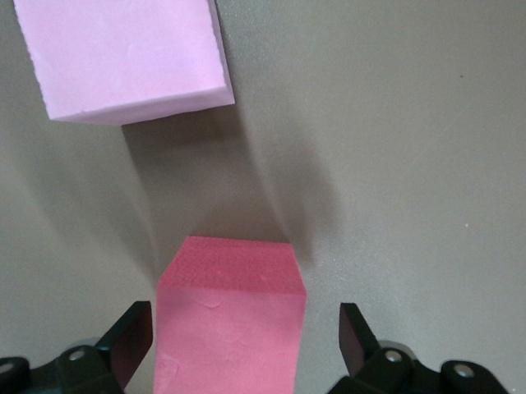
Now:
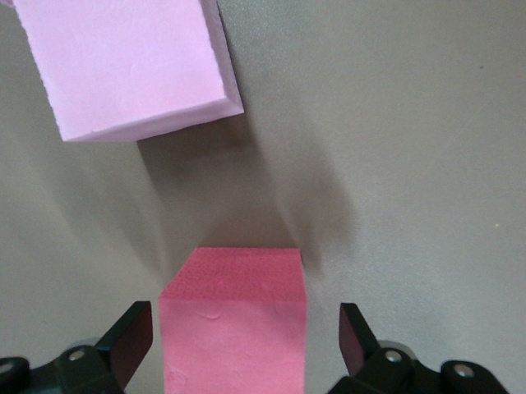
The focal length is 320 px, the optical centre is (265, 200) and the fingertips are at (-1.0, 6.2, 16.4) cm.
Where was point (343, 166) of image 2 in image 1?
[329, 162]
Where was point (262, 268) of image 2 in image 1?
[258, 260]
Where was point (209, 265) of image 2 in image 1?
[205, 254]
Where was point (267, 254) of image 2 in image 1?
[260, 246]
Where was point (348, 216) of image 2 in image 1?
[332, 211]
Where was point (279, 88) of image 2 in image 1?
[271, 81]
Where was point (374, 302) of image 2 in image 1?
[351, 295]
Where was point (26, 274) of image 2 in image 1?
out of view
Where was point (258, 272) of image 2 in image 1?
[254, 264]
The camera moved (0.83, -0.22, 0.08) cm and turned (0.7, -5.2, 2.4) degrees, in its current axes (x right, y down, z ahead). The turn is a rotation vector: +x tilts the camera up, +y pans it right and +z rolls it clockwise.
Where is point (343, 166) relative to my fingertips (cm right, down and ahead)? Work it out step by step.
Same point in image 1: (329, 162)
Lens distortion: small
Corrected for the turn = (329, 162) rotated by (-0.7, 5.2, -2.4) degrees = (358, 162)
Disparity in x = 358 − 343 = 15 px
Pixels from centre = 358 − 265 = 93 px
Depth = (focal length × move right − pixels from centre × move ahead) / disparity = (320 × 0.83 − 93 × 0.08) / 15 = (265.6 − 7.44) / 15 = 258.16 / 15 = 17.2 cm
Right of the camera = (x − centre x) × depth / focal length = (343 − 265) × 17.2 / 320 = 4.2 cm
Down from the camera = (y − centre y) × depth / focal length = (166 − 200) × 17.2 / 320 = -1.8 cm
From the fingertips = (right, down, depth) − fingertips = (4.2, -1.8, 17.2) − (-1.0, 6.2, 16.4) = (5.2, -8.0, 0.8) cm
Would closing now pinch that exact spot? no
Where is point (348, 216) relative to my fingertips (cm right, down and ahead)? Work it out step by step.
Same point in image 1: (332, 211)
Lens distortion: small, but the point shifts too little to triangulate reliably
Depth ≈ 17.6 cm
Right of the camera = (x − centre x) × depth / focal length = (348 − 265) × 17.6 / 320 = 4.6 cm
Down from the camera = (y − centre y) × depth / focal length = (216 − 200) × 17.6 / 320 = 0.9 cm
From the fingertips = (right, down, depth) − fingertips = (4.6, 0.9, 17.6) − (-1.0, 6.2, 16.4) = (5.6, -5.3, 1.2) cm
Would closing now pinch that exact spot? no
